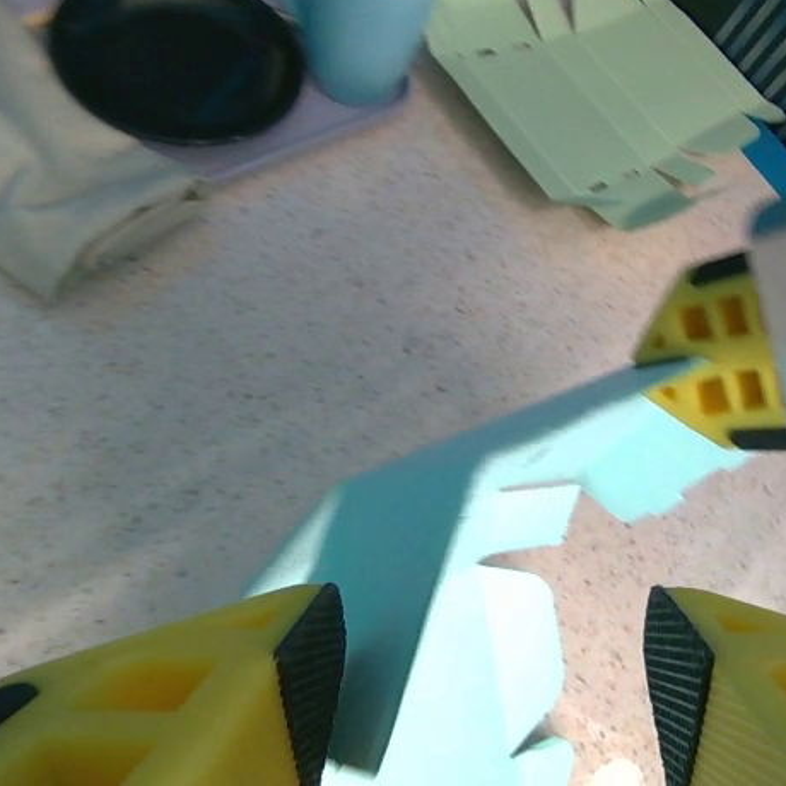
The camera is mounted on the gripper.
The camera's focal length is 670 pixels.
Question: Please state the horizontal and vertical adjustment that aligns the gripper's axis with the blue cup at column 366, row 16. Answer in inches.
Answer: 3 in to the left, then 3 in up

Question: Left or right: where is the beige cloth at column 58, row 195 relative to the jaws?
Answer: Left

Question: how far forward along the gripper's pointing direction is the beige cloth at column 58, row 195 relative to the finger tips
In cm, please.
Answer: 27 cm

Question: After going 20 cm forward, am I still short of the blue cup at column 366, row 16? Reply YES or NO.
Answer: YES

